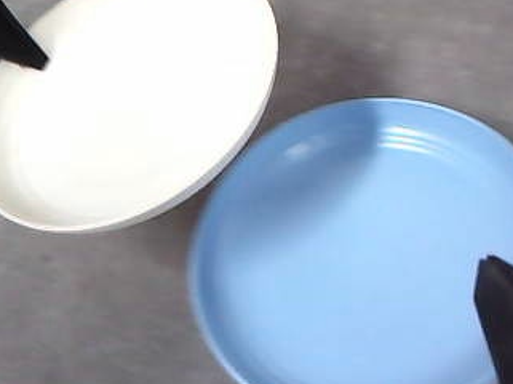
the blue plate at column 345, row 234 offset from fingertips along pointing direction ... 266 mm
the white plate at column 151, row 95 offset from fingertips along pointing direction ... 316 mm
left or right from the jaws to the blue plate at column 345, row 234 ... Right
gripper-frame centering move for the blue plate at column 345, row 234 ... 79 mm right, then 152 mm down
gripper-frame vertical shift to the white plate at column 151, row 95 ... 82 mm down
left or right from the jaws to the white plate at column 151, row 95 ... Left
